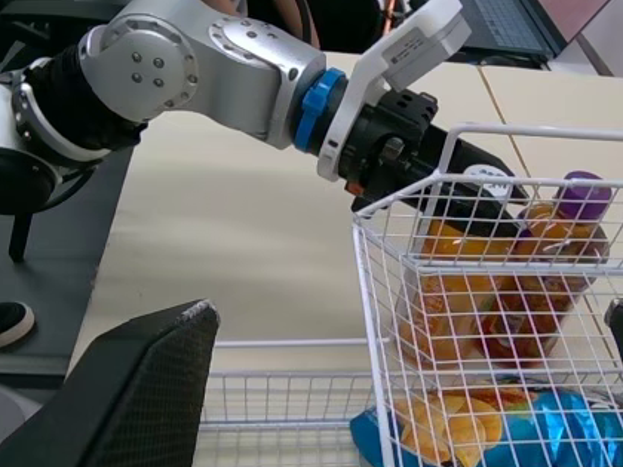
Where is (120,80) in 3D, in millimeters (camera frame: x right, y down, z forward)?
(-105, -85, 340)

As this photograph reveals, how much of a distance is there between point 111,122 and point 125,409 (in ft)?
1.062

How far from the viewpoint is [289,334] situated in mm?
411

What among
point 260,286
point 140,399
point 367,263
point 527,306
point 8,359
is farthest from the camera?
point 8,359

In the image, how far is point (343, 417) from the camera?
363mm

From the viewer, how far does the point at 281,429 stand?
1.183 feet

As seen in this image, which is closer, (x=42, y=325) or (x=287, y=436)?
(x=287, y=436)

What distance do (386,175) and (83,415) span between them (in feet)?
0.881

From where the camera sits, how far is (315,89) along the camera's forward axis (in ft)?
1.069

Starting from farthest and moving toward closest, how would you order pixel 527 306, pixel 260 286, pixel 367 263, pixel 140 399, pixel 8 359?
pixel 8 359 → pixel 260 286 → pixel 527 306 → pixel 367 263 → pixel 140 399

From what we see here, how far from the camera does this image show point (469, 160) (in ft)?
1.087

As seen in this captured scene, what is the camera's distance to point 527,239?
315 millimetres

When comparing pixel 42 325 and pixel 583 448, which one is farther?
pixel 42 325

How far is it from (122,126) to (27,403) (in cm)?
26.8

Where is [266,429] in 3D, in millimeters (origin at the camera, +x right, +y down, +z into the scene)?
(-28, 122, 361)

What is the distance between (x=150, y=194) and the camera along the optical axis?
0.508 meters

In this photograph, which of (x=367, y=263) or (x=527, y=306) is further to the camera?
(x=527, y=306)

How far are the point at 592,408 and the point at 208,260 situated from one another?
296 millimetres

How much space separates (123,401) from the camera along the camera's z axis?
0.067 m

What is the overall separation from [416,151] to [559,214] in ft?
0.292

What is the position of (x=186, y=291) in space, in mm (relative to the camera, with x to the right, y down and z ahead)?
(-90, 43, 434)

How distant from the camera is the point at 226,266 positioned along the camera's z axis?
456 mm

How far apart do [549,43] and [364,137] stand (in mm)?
904
